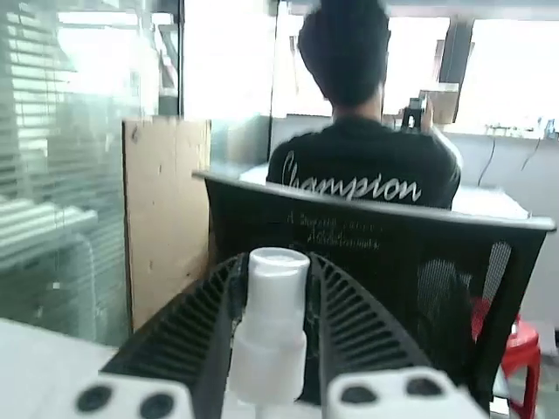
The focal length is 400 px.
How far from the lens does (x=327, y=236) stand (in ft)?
1.852

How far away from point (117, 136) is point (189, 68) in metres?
0.406

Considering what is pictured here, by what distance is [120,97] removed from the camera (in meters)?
1.160

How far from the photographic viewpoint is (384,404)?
0.239 feet

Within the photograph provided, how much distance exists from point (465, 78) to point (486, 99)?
0.510 ft

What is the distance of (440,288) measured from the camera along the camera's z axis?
54.8 cm

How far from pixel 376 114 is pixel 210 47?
0.940 metres

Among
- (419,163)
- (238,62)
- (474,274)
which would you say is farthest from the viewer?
(238,62)

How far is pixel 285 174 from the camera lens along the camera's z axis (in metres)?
0.812

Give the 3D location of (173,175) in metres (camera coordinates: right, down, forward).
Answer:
(-0.321, -0.092, 1.260)

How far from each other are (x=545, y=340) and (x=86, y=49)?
2.308 m

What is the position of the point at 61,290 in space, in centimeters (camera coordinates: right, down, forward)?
(-56.8, 22.7, 106.3)

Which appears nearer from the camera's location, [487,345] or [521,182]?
[487,345]

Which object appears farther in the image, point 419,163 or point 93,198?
point 93,198

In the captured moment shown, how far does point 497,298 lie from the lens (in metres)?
0.534

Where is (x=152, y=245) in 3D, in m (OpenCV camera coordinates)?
(-0.373, 0.125, 1.213)

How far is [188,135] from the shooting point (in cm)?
130.2

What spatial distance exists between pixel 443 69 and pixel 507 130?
454 millimetres

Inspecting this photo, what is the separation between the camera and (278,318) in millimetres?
131

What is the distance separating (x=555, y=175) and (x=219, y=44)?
1636 millimetres

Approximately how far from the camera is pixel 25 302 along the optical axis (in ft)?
3.187

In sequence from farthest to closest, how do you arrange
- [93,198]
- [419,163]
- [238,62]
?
[238,62]
[93,198]
[419,163]

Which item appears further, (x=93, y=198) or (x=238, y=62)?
(x=238, y=62)
